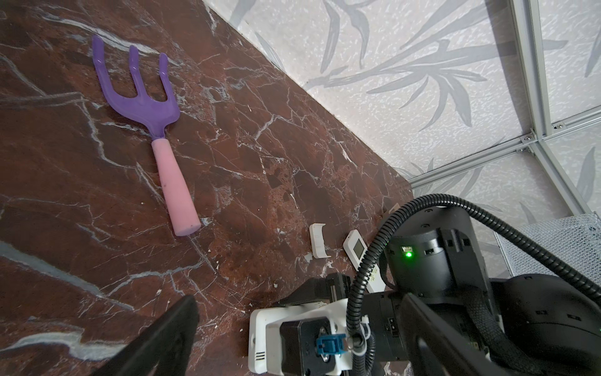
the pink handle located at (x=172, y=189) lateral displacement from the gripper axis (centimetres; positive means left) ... 13
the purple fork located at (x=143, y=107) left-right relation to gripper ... left
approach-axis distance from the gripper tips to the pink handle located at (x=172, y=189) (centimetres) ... 14
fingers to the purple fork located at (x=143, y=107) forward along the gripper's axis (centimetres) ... 19
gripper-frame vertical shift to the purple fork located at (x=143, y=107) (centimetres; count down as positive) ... -6
